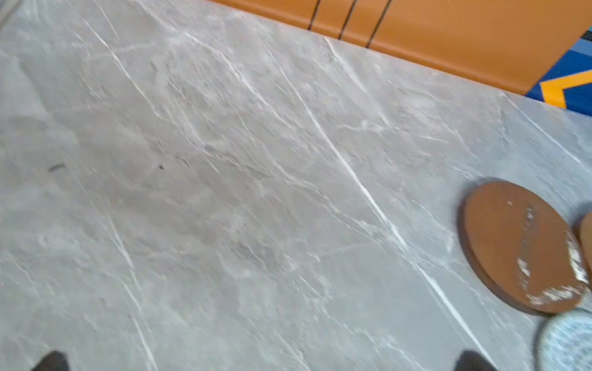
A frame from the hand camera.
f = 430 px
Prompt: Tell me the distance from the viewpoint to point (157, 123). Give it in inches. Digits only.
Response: 14.1

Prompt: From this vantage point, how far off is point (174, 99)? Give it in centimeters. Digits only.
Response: 37.3

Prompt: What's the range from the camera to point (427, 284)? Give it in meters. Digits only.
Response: 0.353

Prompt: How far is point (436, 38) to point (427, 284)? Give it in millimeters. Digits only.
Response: 273

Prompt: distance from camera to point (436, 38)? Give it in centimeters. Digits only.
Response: 48.8

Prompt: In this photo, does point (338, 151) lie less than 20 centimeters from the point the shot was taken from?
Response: Nope.

